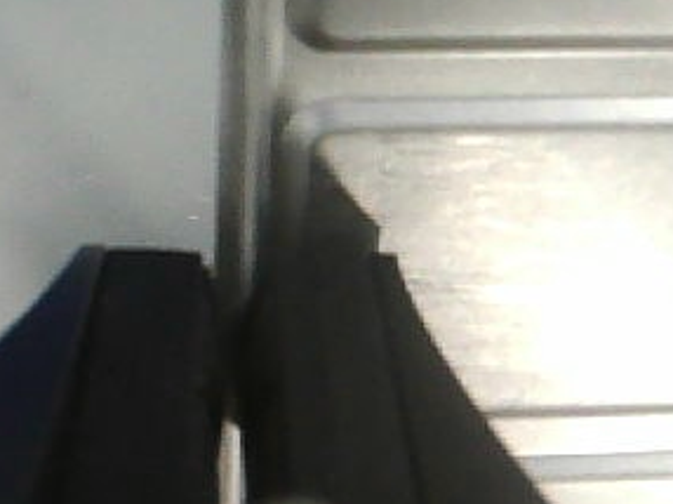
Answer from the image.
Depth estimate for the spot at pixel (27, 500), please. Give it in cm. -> 7 cm, roughly.
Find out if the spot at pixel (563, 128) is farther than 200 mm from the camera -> no
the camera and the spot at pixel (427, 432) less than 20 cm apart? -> yes
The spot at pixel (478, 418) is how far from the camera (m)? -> 0.09 m.
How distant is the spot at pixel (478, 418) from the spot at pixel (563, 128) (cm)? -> The distance is about 5 cm.
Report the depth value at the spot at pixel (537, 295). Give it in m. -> About 0.14 m from the camera.
